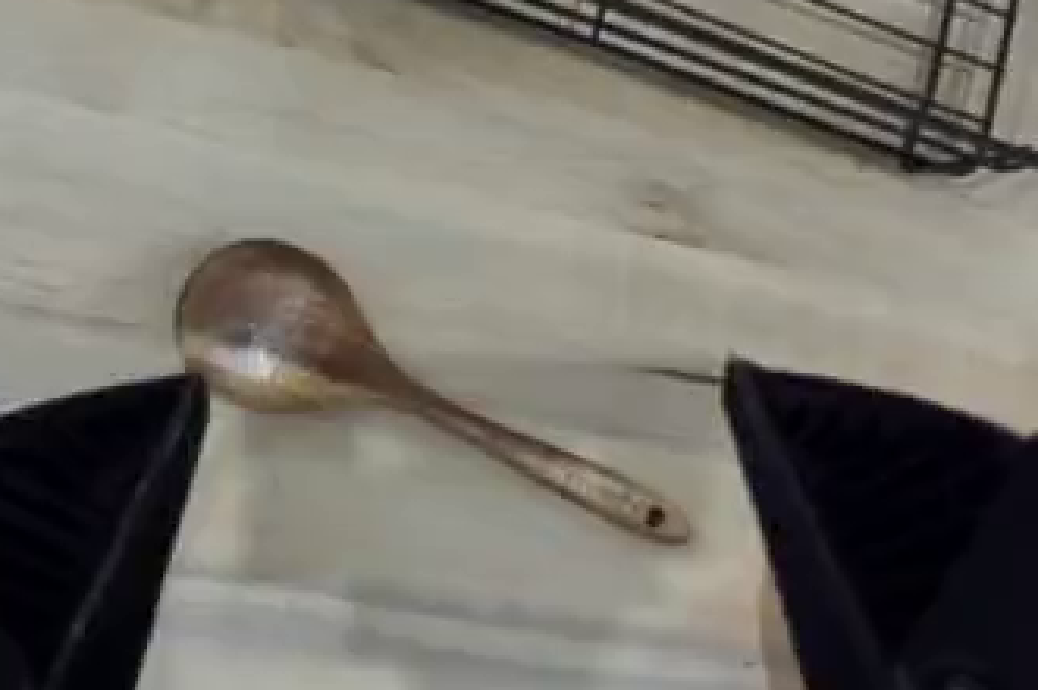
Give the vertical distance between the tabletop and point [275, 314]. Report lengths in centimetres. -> 1.6 cm
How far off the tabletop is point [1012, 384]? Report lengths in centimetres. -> 0.0 cm
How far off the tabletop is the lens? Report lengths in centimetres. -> 48.9 cm
